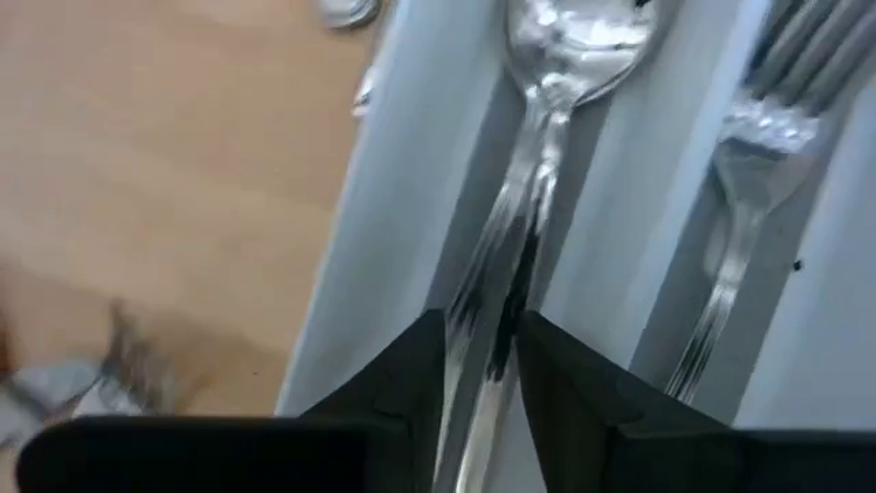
Should the TCP slide left or right to align with the fork at pixel [819, 32]?

right

need to line the fingers up with the spoon at pixel [579, 41], which way, left or right?

right

To center the gripper's aim on the spoon at pixel [579, 41], which vertical direction in the camera picture?

up

Estimate how much forward motion is left before the fingertips draw level with the spoon at pixel [579, 41]. In centimetres, please. Number only.

2.4

What's the camera depth reading for the fork at pixel [819, 32]? In centimetres, please. Number only.

10.7

